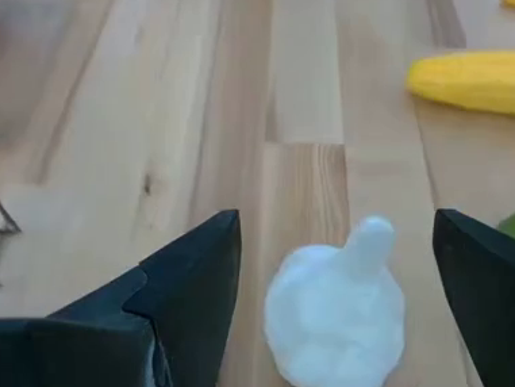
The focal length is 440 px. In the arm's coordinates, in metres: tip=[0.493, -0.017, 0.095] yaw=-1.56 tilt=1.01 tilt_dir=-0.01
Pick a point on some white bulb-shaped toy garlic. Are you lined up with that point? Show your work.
White bulb-shaped toy garlic: at (337, 311)
Where the gripper would land if it went straight down: (321, 308)
Gap right in the picture ≈ 0.006 m
Gap up in the picture ≈ -0.002 m
Picture right, in the arm's axes = (cos(yaw), sin(yaw)) = (cos(-1.56), sin(-1.56)) = (0.011, -1.000)
Picture up, in the arm's axes = (-sin(yaw), cos(yaw)) = (1.000, 0.011)
Move = gap right × picture right + gap up × picture up = 0.006 × (0.011, -1.000) + (-0.002) × (1.000, 0.011) = (-0.002, -0.006) m
New position = tip + move = (0.493, -0.017) + (-0.002, -0.006) = (0.491, -0.023) m
Length of the move = √((-0.002)² + (-0.006)²) = 0.006 m
Lined up (within 0.02 m)? 0.006 < 0.02, so yes
